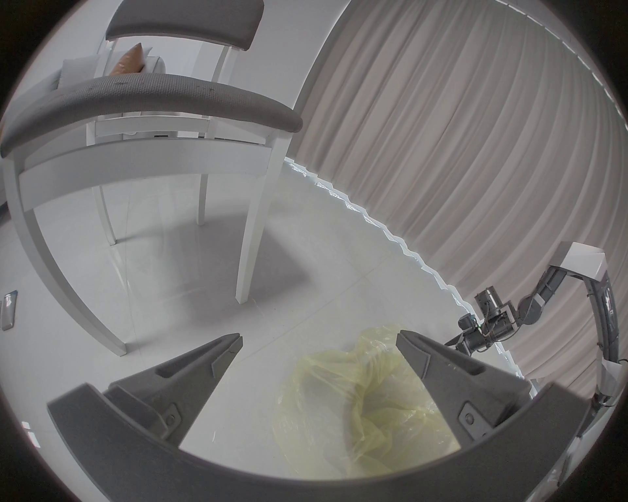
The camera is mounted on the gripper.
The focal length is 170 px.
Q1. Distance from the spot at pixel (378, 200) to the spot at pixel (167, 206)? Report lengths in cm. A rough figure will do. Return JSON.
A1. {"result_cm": 137}

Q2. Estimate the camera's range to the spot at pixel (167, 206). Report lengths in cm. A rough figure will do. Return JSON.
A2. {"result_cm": 57}

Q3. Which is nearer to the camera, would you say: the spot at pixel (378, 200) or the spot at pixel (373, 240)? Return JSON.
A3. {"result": "spot at pixel (373, 240)"}

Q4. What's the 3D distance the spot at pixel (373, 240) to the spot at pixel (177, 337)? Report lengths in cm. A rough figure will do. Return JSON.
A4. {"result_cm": 110}

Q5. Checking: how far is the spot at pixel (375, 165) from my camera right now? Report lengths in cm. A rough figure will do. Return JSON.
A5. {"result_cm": 122}

